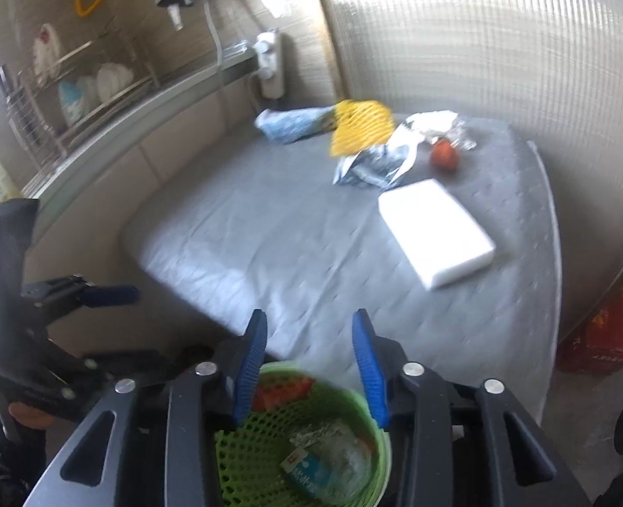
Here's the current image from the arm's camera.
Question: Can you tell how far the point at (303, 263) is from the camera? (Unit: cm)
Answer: 24.0

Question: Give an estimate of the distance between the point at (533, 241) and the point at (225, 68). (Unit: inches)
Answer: 24.2

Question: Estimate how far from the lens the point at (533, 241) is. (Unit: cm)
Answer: 19.0

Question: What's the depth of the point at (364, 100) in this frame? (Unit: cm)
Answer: 47.9

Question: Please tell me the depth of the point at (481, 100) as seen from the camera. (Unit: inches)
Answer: 14.1

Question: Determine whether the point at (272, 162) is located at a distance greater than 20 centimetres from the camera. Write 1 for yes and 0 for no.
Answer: 1

